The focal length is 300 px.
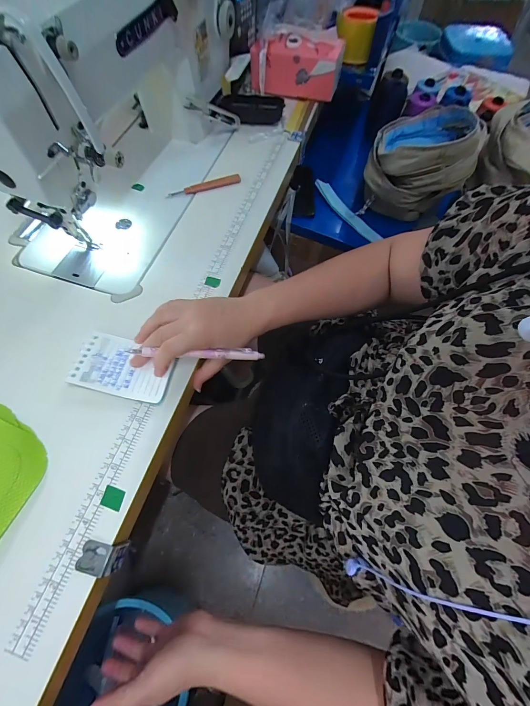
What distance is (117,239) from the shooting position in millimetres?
444

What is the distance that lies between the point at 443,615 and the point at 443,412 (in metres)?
0.125

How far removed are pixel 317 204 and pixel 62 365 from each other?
63.1cm

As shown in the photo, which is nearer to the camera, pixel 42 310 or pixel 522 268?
pixel 522 268

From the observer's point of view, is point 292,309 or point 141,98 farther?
point 141,98

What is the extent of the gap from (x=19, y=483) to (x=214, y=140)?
0.600 metres

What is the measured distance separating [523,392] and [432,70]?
182.9 centimetres

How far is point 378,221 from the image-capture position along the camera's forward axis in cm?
68.9

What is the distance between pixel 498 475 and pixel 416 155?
0.560 m

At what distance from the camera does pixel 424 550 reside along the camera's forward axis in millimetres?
192

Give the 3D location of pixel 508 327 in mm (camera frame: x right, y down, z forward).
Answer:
(169, -18, 210)

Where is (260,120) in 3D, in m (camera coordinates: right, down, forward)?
(-0.008, -0.437, 0.571)

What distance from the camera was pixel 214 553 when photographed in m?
0.933

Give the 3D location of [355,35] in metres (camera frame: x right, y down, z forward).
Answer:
(0.174, -0.613, 0.586)

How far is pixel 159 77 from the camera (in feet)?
1.467

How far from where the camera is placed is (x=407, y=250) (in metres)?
0.370

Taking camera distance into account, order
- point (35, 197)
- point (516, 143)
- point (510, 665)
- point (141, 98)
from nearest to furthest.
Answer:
1. point (510, 665)
2. point (35, 197)
3. point (141, 98)
4. point (516, 143)

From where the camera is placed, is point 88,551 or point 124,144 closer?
point 88,551

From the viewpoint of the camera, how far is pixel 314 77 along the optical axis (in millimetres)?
575

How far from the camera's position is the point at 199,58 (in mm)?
460

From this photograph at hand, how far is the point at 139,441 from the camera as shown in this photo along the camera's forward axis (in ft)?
1.057

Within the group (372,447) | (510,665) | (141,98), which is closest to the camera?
(510,665)

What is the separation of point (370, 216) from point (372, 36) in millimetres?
334
